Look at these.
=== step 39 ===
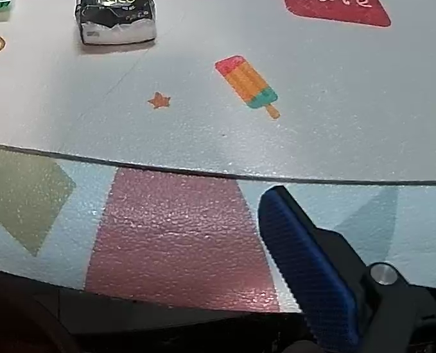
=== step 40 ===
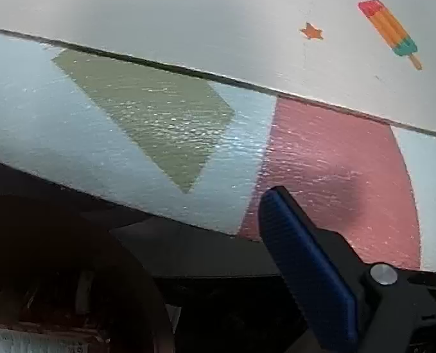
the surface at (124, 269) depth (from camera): 290 millimetres
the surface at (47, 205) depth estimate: 291 millimetres
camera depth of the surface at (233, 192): 157 millimetres
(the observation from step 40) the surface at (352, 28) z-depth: 199 millimetres
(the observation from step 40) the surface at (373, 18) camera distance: 205 millimetres
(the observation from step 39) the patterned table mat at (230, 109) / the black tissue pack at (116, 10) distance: 100 millimetres
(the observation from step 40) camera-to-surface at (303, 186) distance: 160 millimetres
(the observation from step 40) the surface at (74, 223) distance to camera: 295 millimetres
